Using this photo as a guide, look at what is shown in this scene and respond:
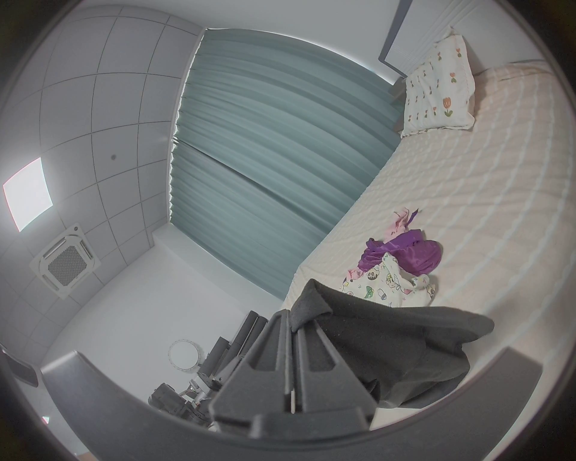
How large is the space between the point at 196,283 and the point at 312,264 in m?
2.366

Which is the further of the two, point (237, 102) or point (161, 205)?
point (161, 205)

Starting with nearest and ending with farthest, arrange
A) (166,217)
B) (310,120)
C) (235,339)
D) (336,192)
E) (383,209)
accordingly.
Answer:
(383,209), (310,120), (336,192), (235,339), (166,217)

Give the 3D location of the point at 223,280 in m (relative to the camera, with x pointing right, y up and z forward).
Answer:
(-1.123, -0.868, 2.551)

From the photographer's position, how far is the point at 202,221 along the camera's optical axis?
2394 mm

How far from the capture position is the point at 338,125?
1.217 m

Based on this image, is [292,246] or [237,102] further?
[292,246]

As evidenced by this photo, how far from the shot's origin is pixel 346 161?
53.45 inches

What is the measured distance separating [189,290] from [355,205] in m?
2.917

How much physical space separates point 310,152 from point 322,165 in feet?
0.554

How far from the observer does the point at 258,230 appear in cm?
209.4

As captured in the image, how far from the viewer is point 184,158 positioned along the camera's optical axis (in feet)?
6.214

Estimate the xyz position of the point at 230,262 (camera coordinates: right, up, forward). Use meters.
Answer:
(-1.027, -0.571, 2.682)

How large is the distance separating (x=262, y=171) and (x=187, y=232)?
6.765 ft

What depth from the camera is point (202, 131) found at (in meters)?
1.615

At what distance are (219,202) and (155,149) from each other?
4.159 feet

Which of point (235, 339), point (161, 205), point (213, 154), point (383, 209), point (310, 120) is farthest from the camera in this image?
point (161, 205)

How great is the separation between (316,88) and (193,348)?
367.4 cm

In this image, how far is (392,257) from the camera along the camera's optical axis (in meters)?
0.337

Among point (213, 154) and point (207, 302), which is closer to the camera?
point (213, 154)

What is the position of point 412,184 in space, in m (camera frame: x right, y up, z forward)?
(0.532, 0.198, 0.536)

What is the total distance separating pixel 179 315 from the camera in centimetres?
207.7

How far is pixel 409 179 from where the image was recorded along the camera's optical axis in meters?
0.573
